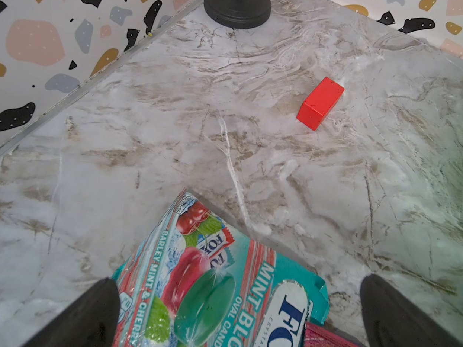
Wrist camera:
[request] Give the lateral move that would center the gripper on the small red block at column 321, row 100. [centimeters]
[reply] Approximately 9.6 cm to the right.
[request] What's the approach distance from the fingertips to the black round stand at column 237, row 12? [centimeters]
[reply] The black round stand at column 237, row 12: 36.5 cm.
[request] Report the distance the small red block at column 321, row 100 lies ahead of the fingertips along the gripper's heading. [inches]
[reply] 8.7 in or so.
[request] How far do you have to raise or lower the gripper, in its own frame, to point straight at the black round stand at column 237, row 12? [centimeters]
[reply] The gripper should go 8.8 cm up.
